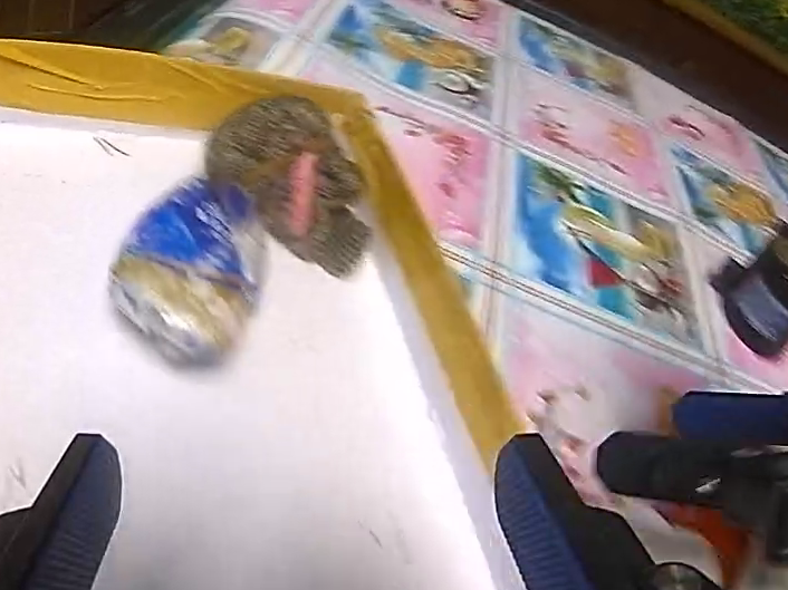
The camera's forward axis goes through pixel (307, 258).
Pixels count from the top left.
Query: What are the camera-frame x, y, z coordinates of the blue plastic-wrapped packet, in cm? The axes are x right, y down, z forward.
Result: (-4.2, 0.4, 22.9)
